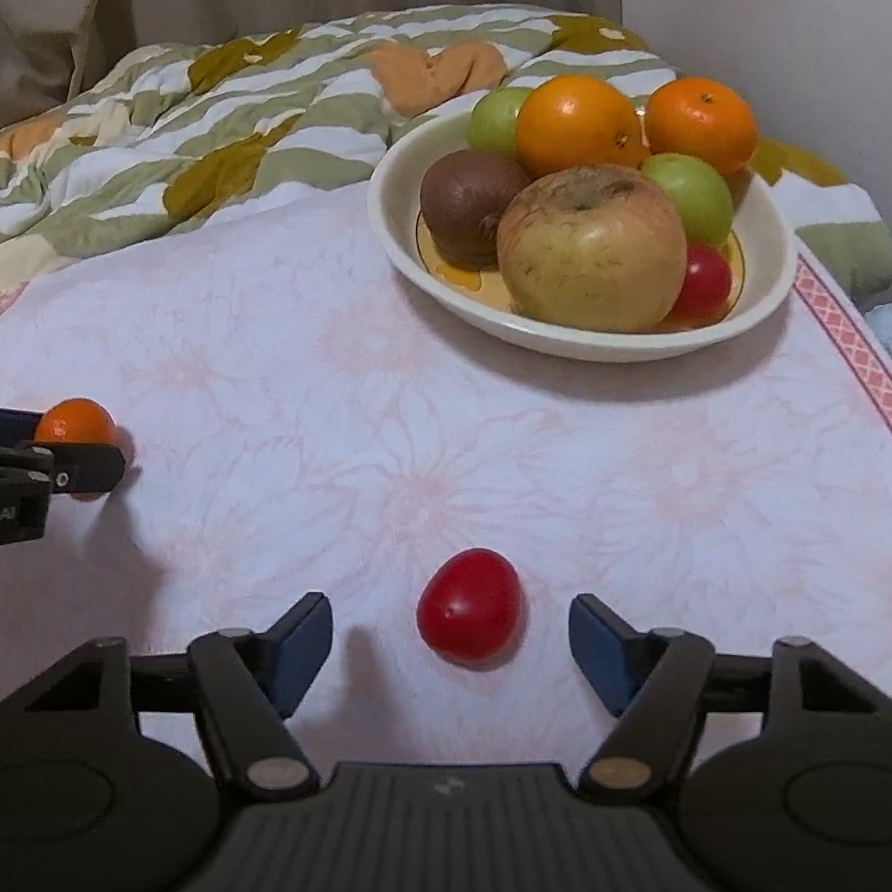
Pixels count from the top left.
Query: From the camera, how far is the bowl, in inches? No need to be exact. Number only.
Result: 8
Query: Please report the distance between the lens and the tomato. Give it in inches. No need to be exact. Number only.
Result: 6
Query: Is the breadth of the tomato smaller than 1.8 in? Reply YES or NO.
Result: YES
